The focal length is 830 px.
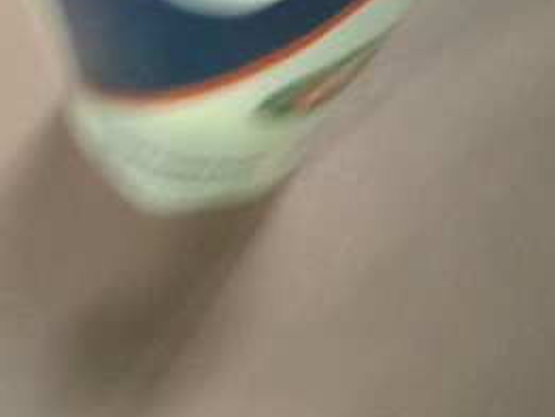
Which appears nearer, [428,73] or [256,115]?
[256,115]

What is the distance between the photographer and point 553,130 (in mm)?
276

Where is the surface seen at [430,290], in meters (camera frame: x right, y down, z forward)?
(0.044, 0.024, 0.258)

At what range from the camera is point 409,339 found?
254 millimetres

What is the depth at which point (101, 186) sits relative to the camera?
0.25m

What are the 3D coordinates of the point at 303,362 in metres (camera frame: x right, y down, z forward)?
(0.007, 0.045, 0.248)

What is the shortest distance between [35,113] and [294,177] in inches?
3.28

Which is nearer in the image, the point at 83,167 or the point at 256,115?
the point at 256,115

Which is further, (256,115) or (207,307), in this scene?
(207,307)

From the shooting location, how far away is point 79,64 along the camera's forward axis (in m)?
0.16

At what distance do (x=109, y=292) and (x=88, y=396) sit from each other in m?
0.03

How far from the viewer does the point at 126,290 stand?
244 mm

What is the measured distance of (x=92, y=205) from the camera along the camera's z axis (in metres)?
0.25

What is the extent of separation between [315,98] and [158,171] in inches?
2.43

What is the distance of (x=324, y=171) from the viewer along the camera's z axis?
0.855ft

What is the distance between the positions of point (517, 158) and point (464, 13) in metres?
0.05

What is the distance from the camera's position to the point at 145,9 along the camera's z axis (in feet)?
0.38

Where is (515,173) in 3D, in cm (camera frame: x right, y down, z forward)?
(7.3, -1.1, 27.0)

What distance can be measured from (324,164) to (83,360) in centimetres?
9.4

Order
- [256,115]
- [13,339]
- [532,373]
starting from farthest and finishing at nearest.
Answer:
1. [532,373]
2. [13,339]
3. [256,115]

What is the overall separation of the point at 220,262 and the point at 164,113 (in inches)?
3.79

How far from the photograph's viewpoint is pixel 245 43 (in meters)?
0.12

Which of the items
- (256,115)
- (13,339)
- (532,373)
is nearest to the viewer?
(256,115)
